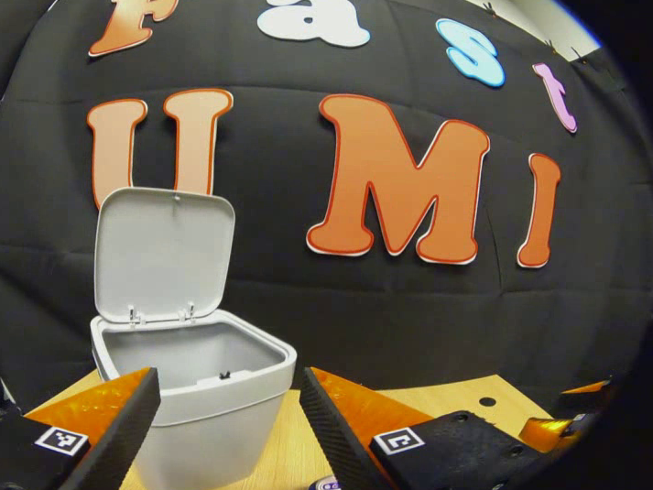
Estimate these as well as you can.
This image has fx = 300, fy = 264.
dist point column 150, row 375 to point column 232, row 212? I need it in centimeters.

~35.0 cm

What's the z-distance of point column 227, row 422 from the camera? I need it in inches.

About 9.7 in from the camera.

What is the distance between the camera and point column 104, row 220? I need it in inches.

It's 10.8 in away.

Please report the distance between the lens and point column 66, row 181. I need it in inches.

Looks like 17.2 in.

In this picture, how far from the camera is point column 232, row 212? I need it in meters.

Looks like 0.428 m.

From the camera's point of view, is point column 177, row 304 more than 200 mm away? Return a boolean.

True

